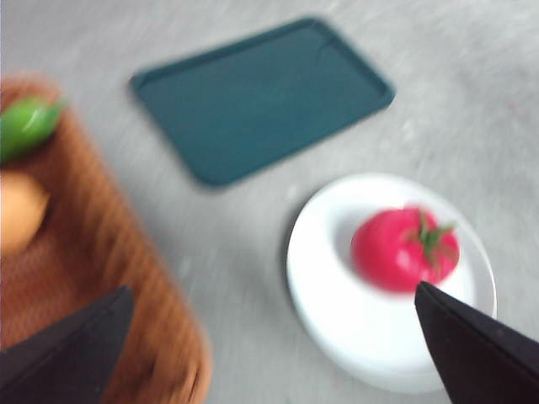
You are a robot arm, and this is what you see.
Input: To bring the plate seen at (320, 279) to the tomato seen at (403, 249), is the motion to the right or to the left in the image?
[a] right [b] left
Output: [a]
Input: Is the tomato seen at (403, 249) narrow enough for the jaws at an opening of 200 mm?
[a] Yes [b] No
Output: [a]
